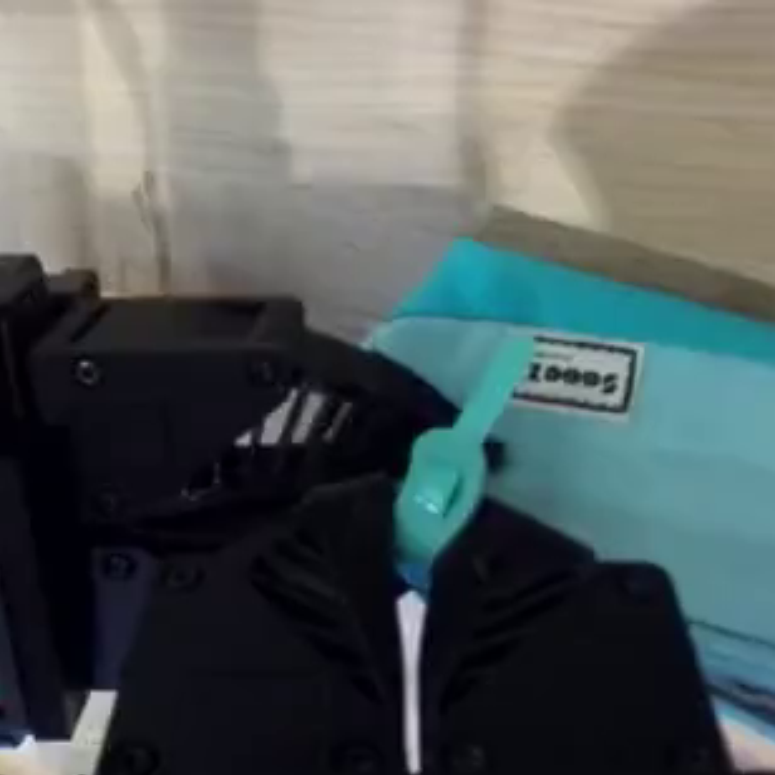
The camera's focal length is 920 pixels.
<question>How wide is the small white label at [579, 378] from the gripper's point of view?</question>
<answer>About 25 millimetres</answer>
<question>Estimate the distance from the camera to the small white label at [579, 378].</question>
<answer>About 216 millimetres</answer>
